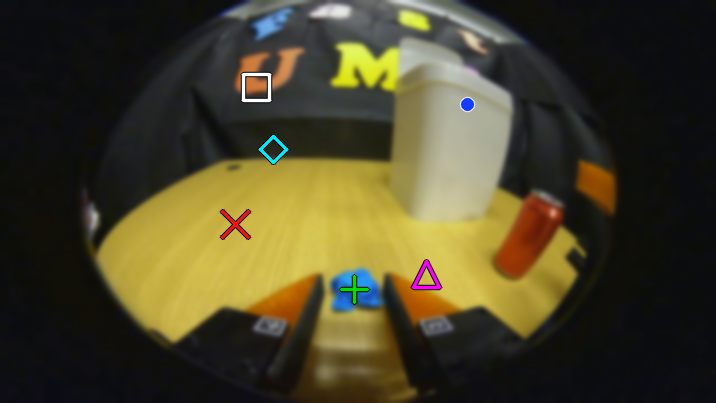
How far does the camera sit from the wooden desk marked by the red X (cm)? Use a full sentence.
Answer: The wooden desk marked by the red X is at a depth of 20.7 centimeters.
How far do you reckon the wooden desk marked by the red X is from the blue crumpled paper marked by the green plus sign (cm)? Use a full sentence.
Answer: The estimated distance from the blue crumpled paper marked by the green plus sign to the wooden desk marked by the red X is 19.2 centimeters.
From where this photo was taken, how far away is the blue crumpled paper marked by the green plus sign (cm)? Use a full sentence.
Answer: From the viewpoint of this photo, the blue crumpled paper marked by the green plus sign is 12.4 centimeters away.
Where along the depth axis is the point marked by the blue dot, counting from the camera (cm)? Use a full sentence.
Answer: The distance from the camera to the point marked by the blue dot is 17.2 centimeters.
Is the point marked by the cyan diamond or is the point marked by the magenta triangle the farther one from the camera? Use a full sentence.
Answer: Out of the point marked by the cyan diamond and the point marked by the magenta triangle, the one further from the camera is the point marked by the cyan diamond.
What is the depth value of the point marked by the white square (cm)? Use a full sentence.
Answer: The point marked by the white square is at a depth of 48.3 centimeters.
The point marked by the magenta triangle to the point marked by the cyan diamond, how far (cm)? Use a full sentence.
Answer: Measured in 3D, the distance from the point marked by the magenta triangle to the point marked by the cyan diamond is 67.6 centimeters.
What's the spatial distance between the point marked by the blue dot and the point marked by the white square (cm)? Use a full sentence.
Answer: The actual distance between the point marked by the blue dot and the point marked by the white square is close to 74.3 centimeters.
